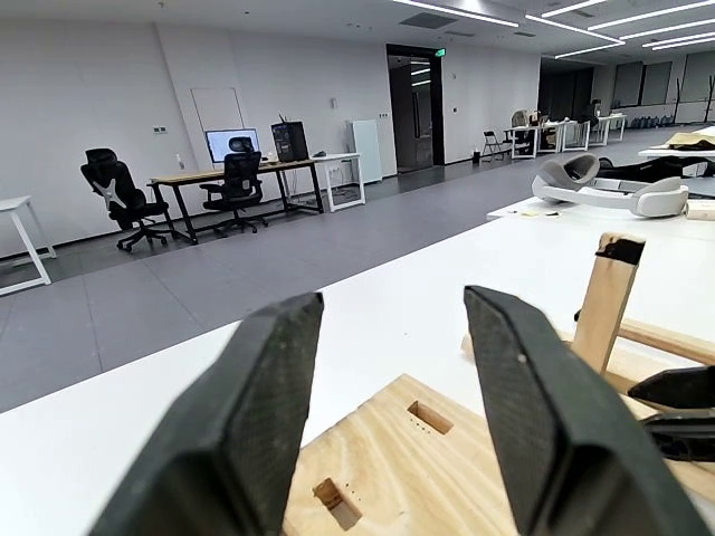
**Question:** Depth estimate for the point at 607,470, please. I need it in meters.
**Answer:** 0.046 meters.

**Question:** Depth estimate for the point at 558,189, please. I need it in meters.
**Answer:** 0.828 meters.

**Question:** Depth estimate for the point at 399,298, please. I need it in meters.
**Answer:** 0.487 meters.

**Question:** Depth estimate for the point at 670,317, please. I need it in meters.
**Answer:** 0.372 meters.

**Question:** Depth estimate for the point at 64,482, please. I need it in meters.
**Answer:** 0.255 meters.

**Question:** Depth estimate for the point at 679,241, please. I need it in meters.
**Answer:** 0.564 meters.

